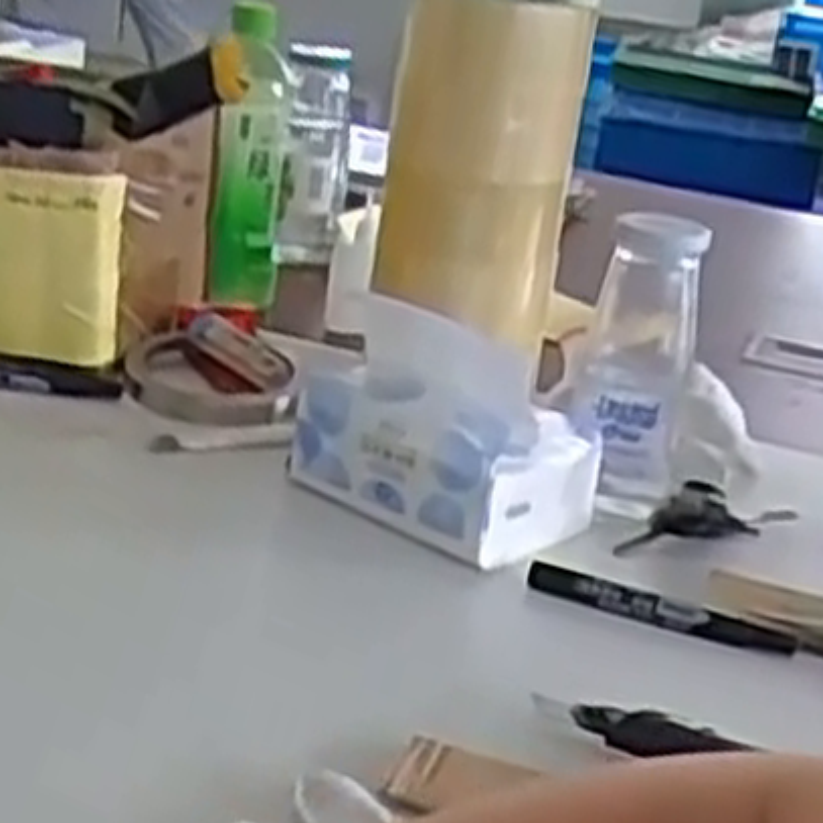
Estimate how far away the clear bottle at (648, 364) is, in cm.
88.4
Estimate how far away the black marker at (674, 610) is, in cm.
78.2
